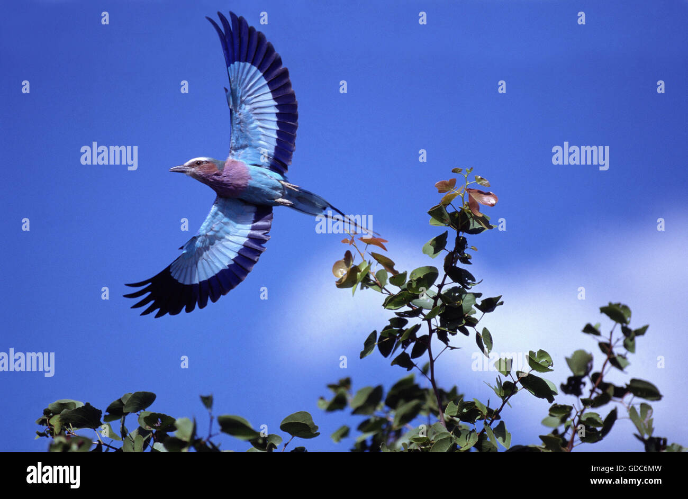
I'd like the distance from the camera to the lilac breasted roller. [feet] Tell me briefly.
=> Somewhere near 4.2 feet.
